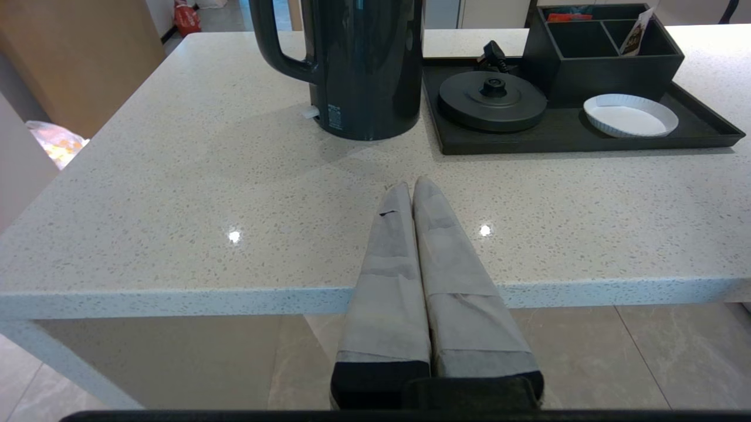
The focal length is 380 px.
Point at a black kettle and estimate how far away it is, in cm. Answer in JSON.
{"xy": [364, 65], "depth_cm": 40.5}
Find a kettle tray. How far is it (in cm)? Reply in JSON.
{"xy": [563, 132], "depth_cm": 47.3}
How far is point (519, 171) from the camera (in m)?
0.42
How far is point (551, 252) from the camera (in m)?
0.34
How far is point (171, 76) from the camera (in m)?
0.59
